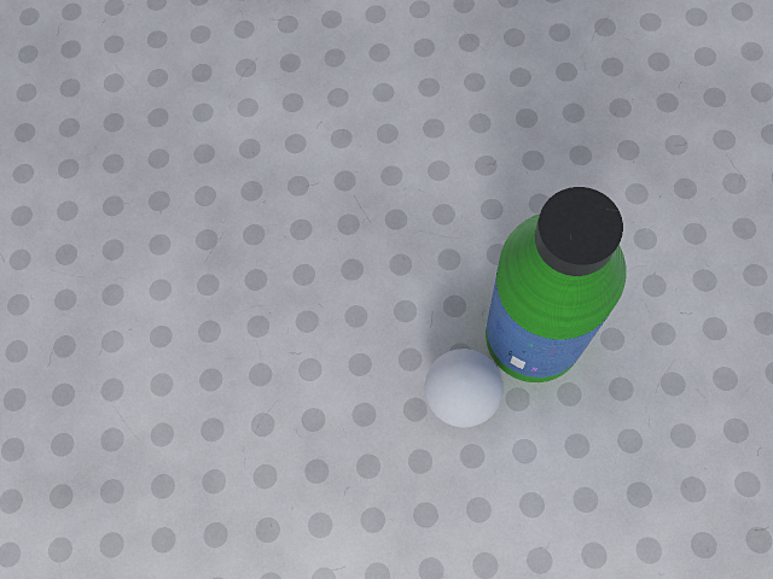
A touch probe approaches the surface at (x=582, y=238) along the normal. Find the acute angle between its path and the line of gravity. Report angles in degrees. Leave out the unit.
0

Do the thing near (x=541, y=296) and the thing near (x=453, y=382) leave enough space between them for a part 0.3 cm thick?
Yes

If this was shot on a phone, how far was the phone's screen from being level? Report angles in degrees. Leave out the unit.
17

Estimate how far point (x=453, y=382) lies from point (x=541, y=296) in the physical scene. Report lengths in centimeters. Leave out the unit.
9.8

